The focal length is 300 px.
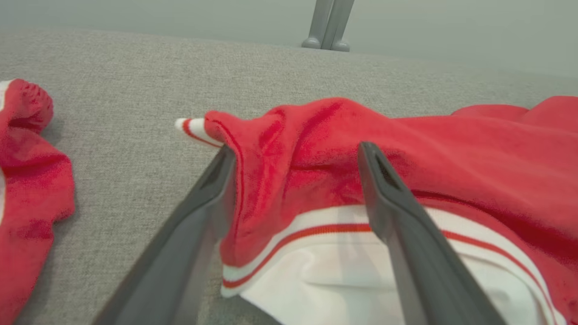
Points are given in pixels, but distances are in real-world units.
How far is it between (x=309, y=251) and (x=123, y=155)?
0.400ft

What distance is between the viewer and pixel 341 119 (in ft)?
0.419

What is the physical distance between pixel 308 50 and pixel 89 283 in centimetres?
28.4

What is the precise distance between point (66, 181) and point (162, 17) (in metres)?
0.485

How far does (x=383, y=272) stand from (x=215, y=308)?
0.239 ft

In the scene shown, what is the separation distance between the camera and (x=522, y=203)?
4.60 inches

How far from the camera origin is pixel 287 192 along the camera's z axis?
119 mm

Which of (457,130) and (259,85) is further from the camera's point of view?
(259,85)

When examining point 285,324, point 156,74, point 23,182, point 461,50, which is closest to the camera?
point 285,324

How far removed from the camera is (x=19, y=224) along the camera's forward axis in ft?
0.398

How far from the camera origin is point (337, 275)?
0.118m

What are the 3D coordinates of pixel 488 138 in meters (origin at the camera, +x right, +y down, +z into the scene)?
(0.129, -0.015, 0.188)

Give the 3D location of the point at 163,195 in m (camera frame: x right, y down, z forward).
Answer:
(-0.067, 0.017, 0.161)

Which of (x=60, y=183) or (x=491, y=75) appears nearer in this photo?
(x=60, y=183)

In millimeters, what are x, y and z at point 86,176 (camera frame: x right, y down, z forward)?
(-110, 8, 160)

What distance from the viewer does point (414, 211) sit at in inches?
3.02

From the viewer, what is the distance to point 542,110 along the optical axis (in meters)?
0.258

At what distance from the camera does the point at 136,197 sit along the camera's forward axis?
6.19 inches

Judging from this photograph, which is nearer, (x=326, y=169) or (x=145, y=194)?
(x=326, y=169)

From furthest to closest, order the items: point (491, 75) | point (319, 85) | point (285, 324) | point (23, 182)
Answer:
point (491, 75), point (319, 85), point (23, 182), point (285, 324)

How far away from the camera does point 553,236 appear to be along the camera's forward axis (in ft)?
0.408

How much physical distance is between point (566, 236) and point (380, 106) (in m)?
0.155

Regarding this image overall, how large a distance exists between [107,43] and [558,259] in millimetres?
344
